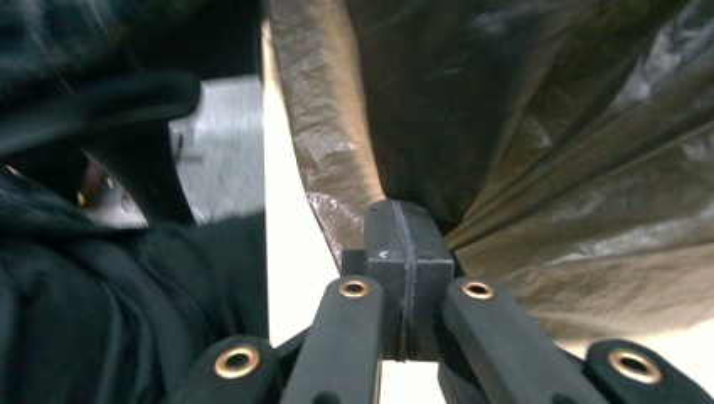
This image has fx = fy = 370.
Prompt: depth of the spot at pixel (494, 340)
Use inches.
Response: Approximately 2.3 in

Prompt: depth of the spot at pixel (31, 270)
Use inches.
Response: Approximately 10.6 in

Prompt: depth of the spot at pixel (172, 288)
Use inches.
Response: Approximately 13.3 in

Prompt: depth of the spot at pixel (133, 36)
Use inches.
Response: Approximately 13.0 in

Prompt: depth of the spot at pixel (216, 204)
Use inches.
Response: Approximately 47.1 in

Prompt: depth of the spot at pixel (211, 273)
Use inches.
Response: Approximately 13.7 in

